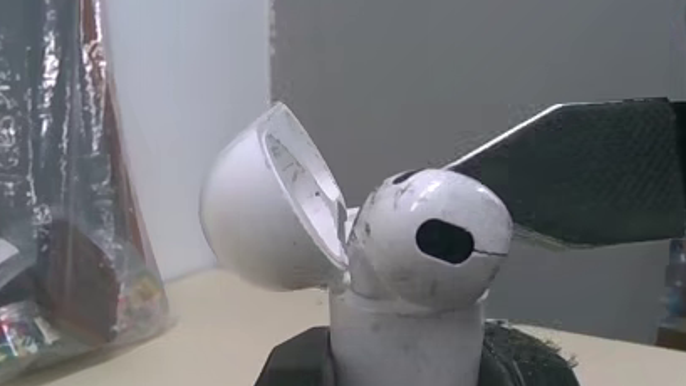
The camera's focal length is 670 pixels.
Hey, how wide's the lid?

1.8 cm

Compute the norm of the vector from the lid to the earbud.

2.0 cm

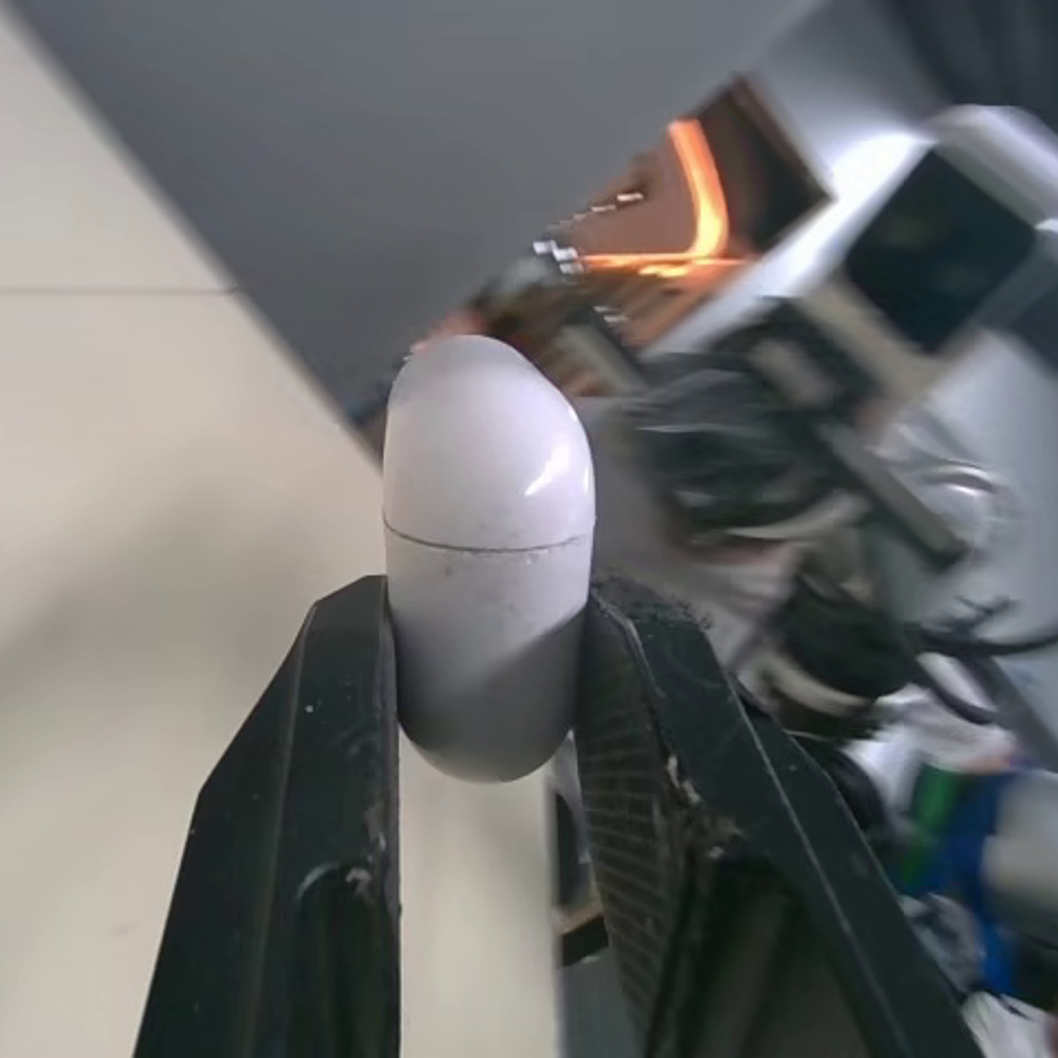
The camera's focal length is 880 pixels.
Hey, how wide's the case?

2.0 cm

